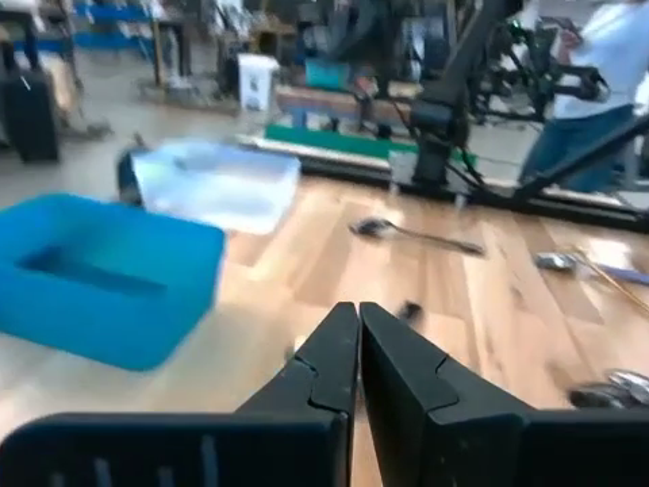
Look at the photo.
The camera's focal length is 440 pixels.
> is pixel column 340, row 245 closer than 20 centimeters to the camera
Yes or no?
No.
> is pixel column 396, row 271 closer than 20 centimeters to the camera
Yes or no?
No.
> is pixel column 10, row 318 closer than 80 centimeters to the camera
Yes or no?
Yes.
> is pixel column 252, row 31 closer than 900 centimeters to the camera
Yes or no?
Yes.
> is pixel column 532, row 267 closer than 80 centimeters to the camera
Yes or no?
Yes.
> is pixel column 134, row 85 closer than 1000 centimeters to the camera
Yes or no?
Yes.
